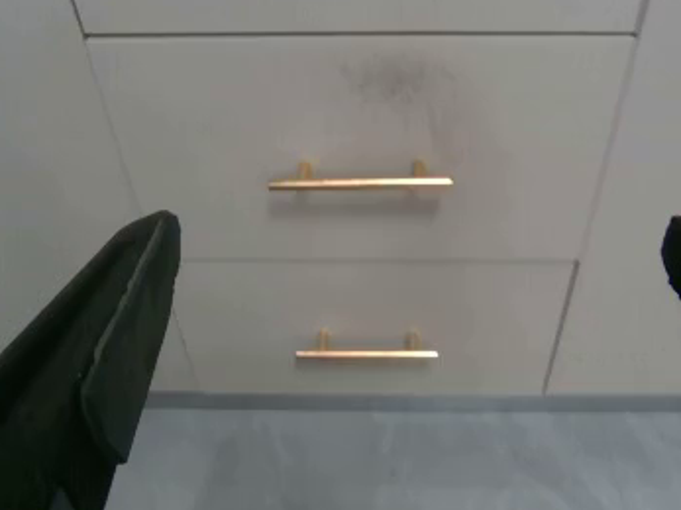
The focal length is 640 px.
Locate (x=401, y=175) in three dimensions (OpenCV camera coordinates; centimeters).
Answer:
(5.6, -7.2, 57.7)

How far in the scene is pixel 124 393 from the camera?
100 mm

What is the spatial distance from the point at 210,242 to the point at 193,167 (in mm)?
93

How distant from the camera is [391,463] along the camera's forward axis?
789mm

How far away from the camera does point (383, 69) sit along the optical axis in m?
0.51

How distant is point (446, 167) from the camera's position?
56.9 centimetres

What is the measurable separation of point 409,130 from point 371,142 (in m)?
0.03

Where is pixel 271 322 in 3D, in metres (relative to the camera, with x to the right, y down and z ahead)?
(-0.076, 0.077, 0.734)

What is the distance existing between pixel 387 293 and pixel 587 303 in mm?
222

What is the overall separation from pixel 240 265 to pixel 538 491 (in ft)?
1.46

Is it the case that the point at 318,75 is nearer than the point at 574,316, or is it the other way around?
the point at 318,75

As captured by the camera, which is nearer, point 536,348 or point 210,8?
point 210,8

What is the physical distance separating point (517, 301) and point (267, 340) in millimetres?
289

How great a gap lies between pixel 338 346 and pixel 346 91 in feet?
1.12

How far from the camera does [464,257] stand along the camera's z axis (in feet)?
2.13

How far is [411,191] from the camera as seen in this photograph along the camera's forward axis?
1.934ft

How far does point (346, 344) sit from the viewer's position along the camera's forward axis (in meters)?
0.76

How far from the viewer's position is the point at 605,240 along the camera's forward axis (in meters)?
0.62

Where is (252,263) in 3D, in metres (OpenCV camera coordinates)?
(-0.089, 0.009, 0.666)

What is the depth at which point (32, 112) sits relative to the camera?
1.787ft

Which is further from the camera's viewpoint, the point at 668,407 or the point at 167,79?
the point at 668,407
